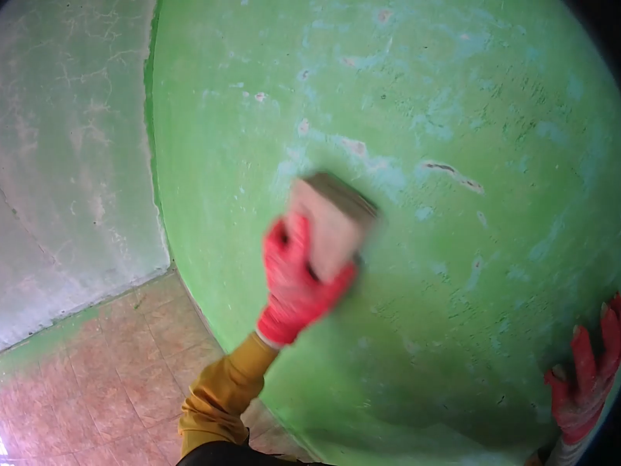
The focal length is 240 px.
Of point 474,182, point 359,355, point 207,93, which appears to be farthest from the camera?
point 207,93

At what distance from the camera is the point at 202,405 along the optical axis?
0.772 feet

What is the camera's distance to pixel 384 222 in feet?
0.809

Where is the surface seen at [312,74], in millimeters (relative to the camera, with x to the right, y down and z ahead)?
(8, -186, 236)

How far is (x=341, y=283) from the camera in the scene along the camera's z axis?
0.275 metres

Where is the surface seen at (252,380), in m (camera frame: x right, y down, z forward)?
(-0.074, 0.202, 0.275)

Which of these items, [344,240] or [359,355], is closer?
[344,240]

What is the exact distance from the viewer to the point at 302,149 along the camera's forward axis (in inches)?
11.57

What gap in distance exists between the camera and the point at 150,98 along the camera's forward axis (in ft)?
2.491

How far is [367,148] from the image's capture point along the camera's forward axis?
0.230 meters

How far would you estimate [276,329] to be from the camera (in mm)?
284

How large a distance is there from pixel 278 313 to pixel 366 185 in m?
0.187

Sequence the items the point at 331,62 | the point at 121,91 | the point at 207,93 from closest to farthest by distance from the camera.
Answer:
the point at 331,62 < the point at 207,93 < the point at 121,91

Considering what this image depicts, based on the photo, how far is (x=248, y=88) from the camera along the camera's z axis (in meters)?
0.320

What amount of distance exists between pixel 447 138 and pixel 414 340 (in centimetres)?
23.1

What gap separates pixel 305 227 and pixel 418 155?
0.144 meters

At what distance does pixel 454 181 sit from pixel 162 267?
1.947m

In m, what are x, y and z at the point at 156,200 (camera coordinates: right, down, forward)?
(-0.917, -0.205, 1.211)

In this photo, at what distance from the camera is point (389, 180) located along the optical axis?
0.225 metres

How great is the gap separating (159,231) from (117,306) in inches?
30.75

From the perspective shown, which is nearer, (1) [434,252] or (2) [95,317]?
(1) [434,252]

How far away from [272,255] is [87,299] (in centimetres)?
187.7

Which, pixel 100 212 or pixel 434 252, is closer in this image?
pixel 434 252
